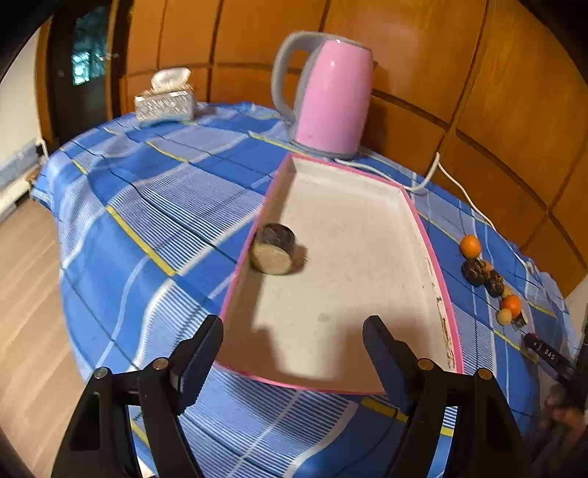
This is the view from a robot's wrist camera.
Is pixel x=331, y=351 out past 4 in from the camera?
Yes.
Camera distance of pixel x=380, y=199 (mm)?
~323 mm.
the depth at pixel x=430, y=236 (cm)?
~30.1 cm.
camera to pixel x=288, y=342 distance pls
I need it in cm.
~15.7 cm.
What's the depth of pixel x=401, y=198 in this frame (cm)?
~30.7 cm.
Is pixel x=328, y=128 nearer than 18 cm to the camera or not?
No.
